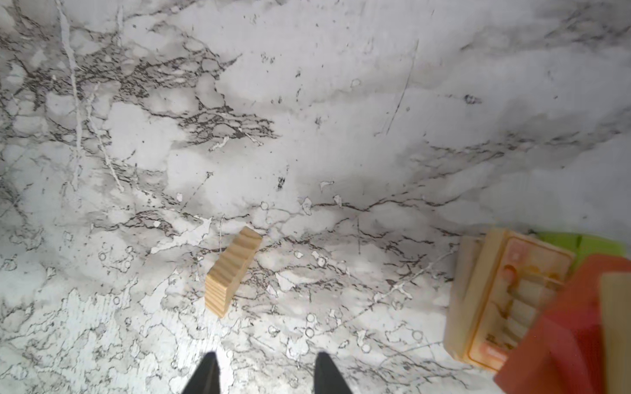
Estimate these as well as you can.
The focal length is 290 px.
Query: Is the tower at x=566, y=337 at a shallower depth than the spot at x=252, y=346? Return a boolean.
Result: True
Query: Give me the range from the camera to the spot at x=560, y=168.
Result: 17.6 cm
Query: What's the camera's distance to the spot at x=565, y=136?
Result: 17.7 cm
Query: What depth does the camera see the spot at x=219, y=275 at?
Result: 15.6 cm
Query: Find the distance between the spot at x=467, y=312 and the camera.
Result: 15.1 cm
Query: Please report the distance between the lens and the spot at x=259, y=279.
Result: 17.8 cm
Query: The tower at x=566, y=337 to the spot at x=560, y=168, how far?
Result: 10.3 cm
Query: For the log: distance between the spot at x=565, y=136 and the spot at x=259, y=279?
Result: 18.2 cm
